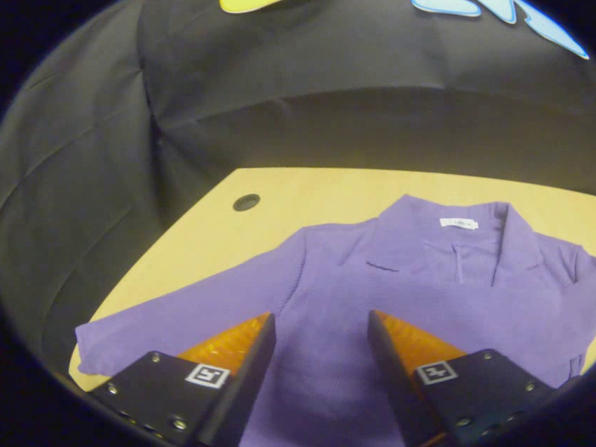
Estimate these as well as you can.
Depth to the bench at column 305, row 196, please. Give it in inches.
It's about 14.9 inches away.
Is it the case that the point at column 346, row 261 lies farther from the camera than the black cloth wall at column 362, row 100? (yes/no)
No.
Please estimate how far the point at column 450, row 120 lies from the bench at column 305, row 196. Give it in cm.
Somewhere around 28.3 centimetres.
